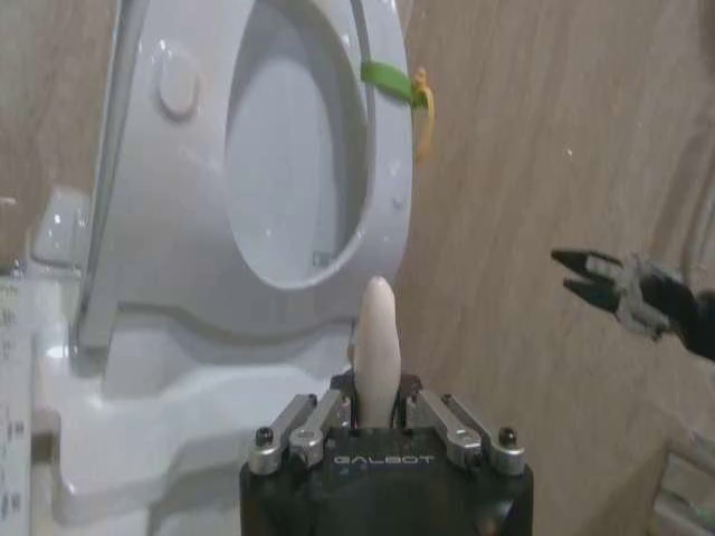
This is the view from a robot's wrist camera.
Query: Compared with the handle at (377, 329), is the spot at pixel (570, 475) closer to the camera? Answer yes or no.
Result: No
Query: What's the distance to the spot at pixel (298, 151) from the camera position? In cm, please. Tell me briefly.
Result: Maybe 49.9 centimeters.
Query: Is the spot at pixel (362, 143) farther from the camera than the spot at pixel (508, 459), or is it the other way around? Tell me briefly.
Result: The spot at pixel (362, 143), I'd say.
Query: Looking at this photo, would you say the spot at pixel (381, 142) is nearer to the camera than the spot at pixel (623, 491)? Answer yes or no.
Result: Yes
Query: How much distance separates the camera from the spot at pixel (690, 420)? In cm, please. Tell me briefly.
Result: Looks like 52.2 centimeters.
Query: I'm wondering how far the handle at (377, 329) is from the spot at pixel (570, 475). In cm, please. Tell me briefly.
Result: Approximately 62.6 centimeters.
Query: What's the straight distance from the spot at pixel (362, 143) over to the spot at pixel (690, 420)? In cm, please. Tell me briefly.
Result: Approximately 56.4 centimeters.
